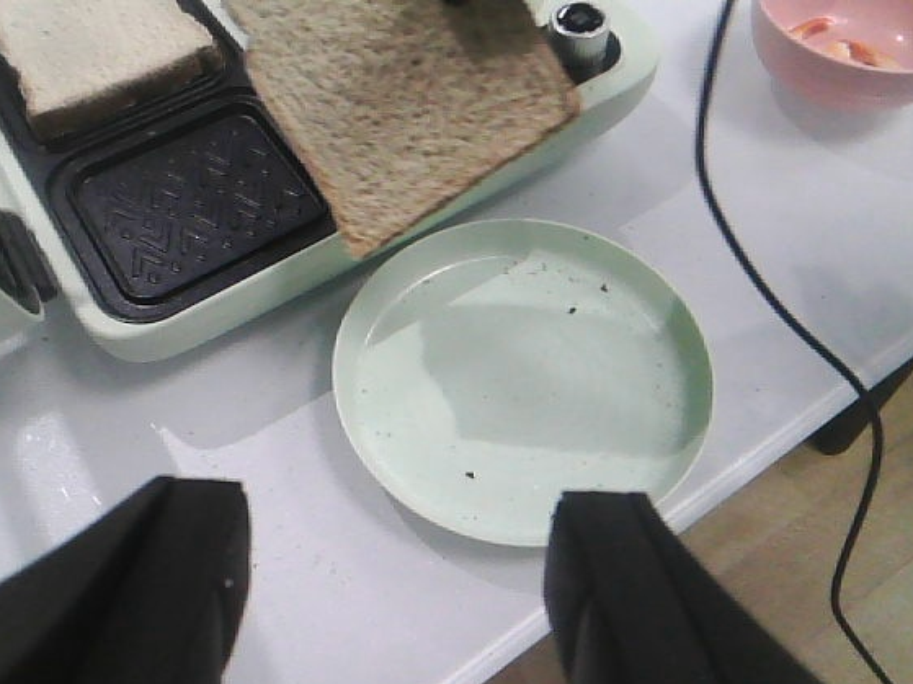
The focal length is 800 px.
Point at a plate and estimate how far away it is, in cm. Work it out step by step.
Pixel: (521, 366)
Edge pixels: (352, 443), (688, 311)
Apparent size = sqrt((688 - 352)^2 + (443 - 311)^2) = 361 px
Physical size ≈ 18.5 cm
Distance = focal length * physical size / apparent size = 800 * 18.5 / 361 = 41.0 cm
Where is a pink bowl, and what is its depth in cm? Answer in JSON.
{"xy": [887, 28], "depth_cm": 51.2}
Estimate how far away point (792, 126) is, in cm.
49.7
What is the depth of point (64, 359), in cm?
43.0
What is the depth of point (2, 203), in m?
0.382
